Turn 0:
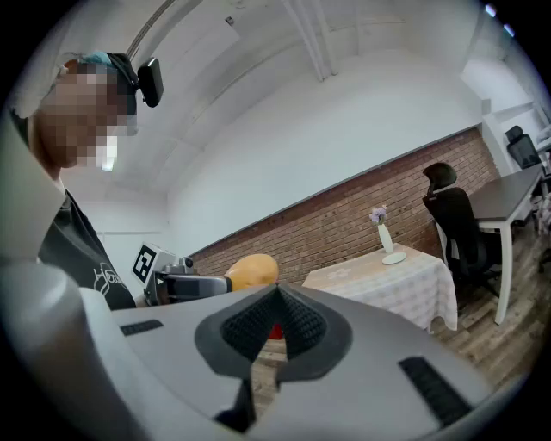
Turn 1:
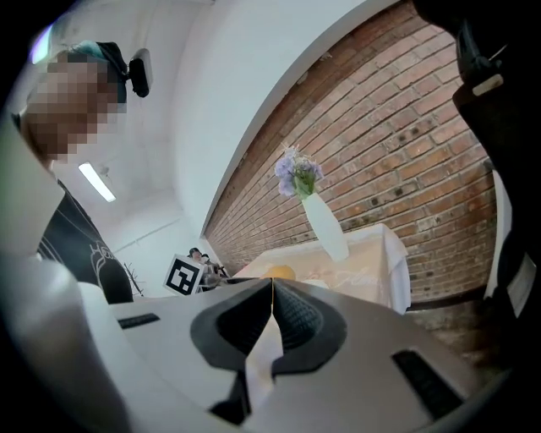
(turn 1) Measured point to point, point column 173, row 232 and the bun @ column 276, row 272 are 3.9 m apart.
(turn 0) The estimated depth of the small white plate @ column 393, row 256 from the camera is 0.6 m.
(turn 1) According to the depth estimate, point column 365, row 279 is 0.2 m from the camera.
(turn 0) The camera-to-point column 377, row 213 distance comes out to 0.8 m.
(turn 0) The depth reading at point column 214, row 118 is 1.6 m.
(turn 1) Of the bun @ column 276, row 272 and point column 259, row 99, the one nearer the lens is the bun @ column 276, row 272.
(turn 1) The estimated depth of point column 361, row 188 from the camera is 0.5 m.
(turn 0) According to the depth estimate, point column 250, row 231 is 1.7 m from the camera.
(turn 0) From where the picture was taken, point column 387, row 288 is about 0.4 m away.
